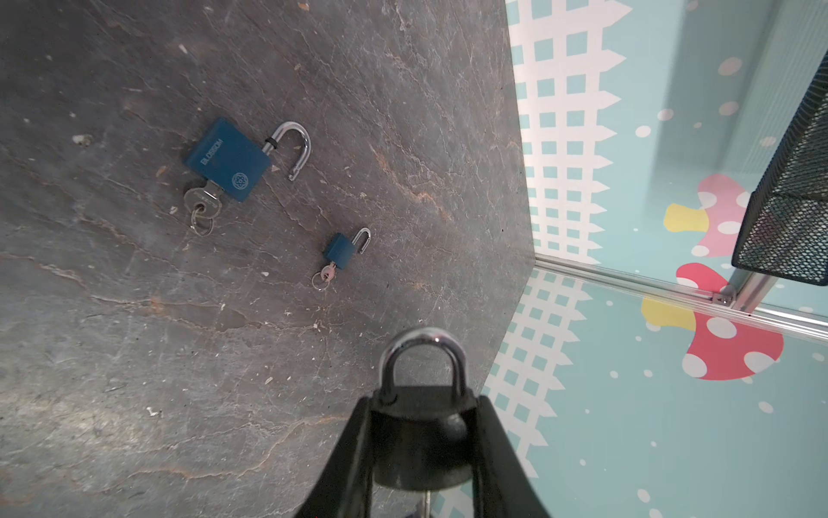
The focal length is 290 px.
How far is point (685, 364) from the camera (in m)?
0.618
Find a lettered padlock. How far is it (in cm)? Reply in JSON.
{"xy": [231, 160], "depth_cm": 18.3}
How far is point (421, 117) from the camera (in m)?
0.337
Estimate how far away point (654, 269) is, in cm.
69.8
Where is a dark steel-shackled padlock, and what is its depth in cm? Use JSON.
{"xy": [421, 432], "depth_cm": 8.2}
